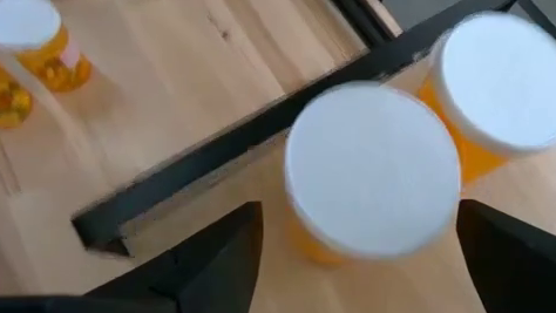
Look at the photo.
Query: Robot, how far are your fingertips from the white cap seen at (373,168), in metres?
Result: It's 0.026m.
